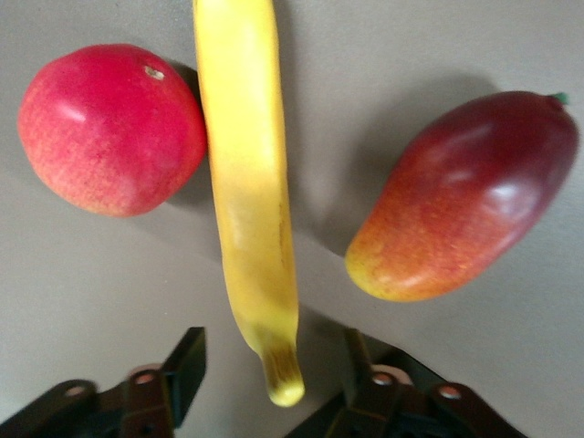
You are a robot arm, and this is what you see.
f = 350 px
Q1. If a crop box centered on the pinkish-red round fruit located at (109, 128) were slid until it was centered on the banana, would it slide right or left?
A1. Right.

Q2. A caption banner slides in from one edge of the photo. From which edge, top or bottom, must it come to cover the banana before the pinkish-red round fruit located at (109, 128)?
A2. Bottom.

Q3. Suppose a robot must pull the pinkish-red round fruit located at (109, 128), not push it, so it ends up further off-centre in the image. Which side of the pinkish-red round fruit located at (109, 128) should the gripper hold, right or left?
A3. Left.

